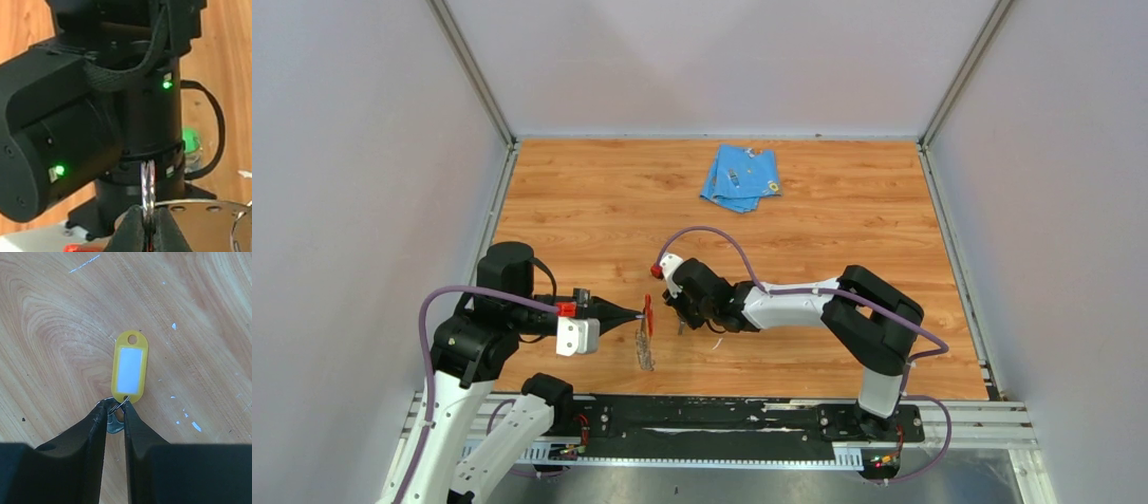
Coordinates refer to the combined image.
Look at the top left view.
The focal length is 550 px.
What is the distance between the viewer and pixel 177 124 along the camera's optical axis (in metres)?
0.31

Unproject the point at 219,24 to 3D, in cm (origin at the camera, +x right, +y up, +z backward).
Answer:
(9.0, 9.6, -52.9)

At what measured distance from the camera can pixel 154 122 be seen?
0.30m

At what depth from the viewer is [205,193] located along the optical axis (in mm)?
370

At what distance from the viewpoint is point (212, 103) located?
483 millimetres

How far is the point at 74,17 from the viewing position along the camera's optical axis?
291 mm

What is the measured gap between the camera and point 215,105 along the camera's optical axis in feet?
1.58

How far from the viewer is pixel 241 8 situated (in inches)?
20.58

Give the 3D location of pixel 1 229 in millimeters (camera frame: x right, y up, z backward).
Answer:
(-128, -108, -578)

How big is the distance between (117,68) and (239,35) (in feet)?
0.89

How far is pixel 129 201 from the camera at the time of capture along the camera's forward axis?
318 mm

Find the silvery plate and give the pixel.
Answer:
[207,221]
